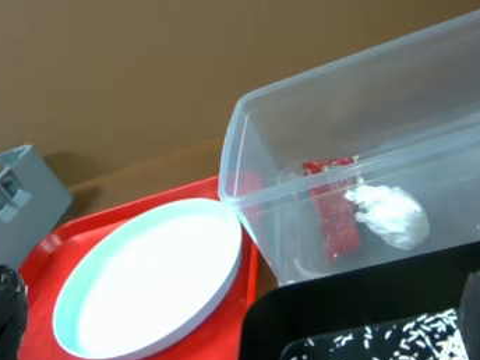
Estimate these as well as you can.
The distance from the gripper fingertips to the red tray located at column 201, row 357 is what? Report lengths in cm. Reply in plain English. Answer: The red tray located at column 201, row 357 is located 26.1 centimetres from the end effector's fingertips.
